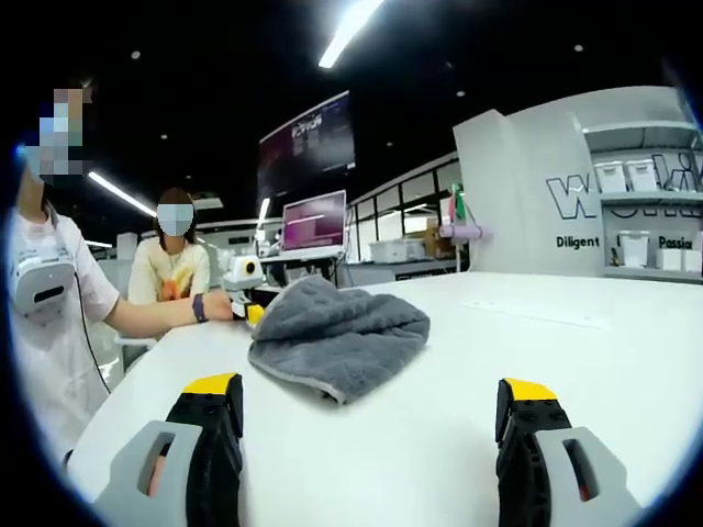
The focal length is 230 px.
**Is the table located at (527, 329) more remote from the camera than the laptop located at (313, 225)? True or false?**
False

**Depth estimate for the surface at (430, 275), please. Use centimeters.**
265.9 centimeters

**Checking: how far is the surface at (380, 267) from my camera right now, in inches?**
99.3 inches

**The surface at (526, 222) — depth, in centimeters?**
210.5 centimeters

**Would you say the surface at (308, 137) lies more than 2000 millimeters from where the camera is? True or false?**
False

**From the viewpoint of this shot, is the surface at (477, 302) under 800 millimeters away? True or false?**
True

